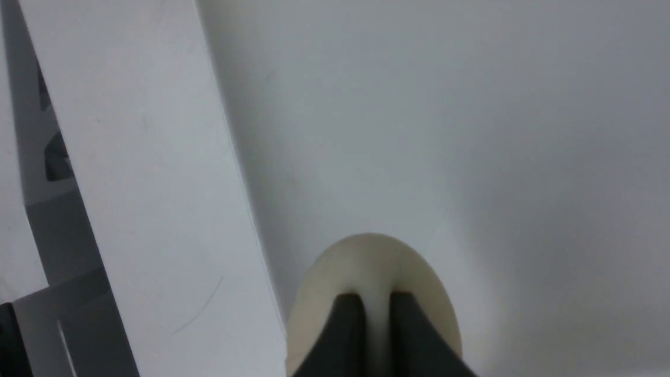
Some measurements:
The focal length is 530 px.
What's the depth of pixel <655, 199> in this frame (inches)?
6.5 inches
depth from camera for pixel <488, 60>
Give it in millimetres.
188 millimetres
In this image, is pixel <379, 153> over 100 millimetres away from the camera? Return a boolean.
true
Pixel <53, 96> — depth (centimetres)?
29.1 centimetres
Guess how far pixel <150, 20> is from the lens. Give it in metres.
0.263 metres
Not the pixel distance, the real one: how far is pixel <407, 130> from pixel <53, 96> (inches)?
7.9 inches
